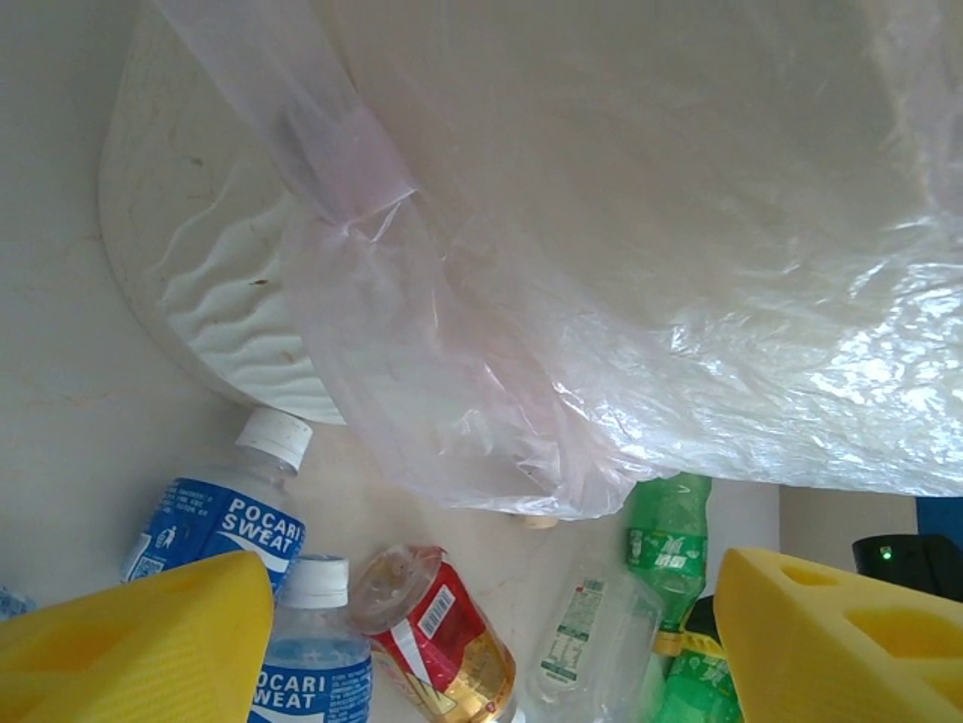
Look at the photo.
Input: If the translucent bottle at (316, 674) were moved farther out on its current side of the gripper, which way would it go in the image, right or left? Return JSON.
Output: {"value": "left"}
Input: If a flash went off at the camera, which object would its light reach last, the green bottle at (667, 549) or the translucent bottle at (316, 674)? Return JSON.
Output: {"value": "the green bottle"}
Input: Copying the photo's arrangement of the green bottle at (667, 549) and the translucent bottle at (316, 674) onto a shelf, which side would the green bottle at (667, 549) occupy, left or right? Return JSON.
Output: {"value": "right"}
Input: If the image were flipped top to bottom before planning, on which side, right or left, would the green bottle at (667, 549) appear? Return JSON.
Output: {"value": "right"}
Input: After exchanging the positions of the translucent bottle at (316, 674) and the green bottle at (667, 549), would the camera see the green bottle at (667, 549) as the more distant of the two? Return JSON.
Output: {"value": "no"}
